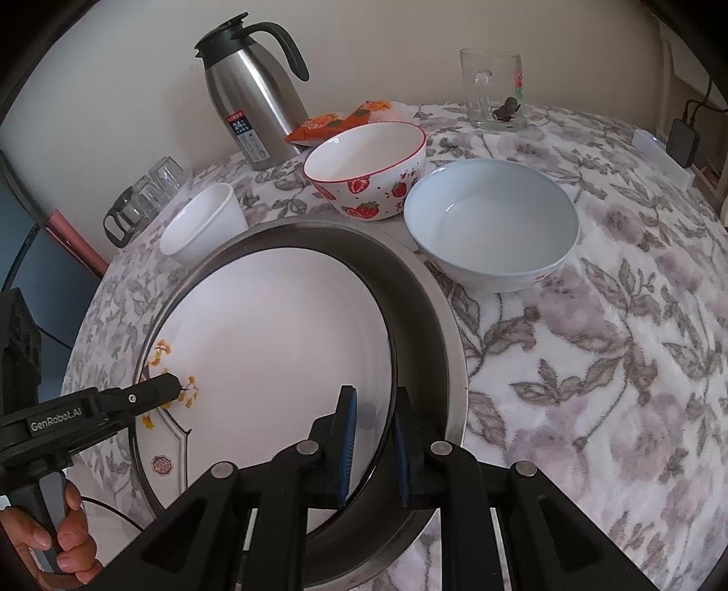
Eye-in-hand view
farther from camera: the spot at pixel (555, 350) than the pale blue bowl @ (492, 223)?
No.
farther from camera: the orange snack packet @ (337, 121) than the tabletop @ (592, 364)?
Yes.
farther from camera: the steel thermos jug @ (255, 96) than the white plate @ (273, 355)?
Yes.
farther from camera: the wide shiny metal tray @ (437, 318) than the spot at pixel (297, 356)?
No.
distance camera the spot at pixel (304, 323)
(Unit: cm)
15.8 cm.
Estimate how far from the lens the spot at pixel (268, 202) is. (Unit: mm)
319 mm.
